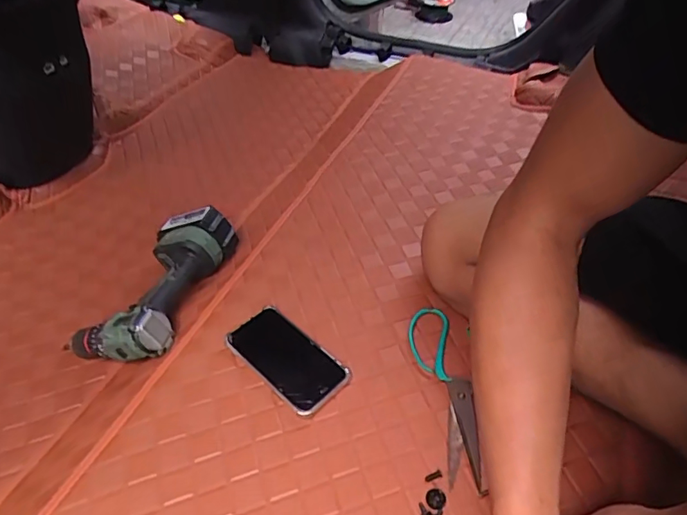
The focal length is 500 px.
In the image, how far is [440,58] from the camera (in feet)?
3.622

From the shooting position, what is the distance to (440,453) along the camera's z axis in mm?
515

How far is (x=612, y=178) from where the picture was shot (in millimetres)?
318

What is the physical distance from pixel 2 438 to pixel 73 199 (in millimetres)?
434

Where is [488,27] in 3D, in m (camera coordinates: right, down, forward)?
(0.617, -0.975, 2.083)

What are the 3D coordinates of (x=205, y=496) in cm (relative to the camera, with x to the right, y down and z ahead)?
(-13.5, 23.6, 49.1)

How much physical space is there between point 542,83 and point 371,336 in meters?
0.651

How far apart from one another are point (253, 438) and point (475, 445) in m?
0.235

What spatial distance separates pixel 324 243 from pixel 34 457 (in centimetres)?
44.8

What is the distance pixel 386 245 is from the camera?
729mm

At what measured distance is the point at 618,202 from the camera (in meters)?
0.328

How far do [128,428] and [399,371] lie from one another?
0.307 metres

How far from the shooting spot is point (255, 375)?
57.9 cm

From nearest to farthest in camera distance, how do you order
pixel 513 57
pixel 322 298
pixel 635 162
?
pixel 635 162
pixel 322 298
pixel 513 57

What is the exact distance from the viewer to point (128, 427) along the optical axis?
54.7cm

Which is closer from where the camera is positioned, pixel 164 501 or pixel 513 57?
pixel 164 501

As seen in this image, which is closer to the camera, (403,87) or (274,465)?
(274,465)

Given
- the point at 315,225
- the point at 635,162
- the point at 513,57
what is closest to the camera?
the point at 635,162

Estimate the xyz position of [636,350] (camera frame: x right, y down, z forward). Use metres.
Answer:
(0.278, 0.088, 0.463)

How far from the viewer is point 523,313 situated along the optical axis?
0.354 meters

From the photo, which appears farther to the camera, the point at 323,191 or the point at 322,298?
the point at 323,191

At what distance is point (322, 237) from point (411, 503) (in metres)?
0.388

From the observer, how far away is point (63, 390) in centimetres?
65.9
